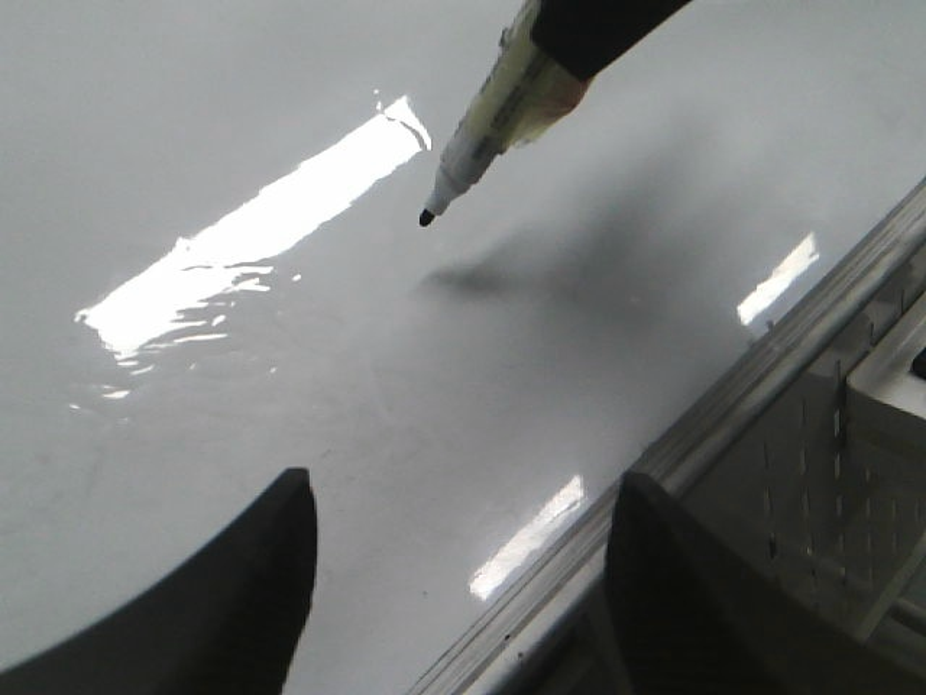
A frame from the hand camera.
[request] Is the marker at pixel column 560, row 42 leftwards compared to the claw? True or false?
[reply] false
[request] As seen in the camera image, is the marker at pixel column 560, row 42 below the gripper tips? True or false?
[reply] false
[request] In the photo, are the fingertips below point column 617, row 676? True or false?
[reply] false
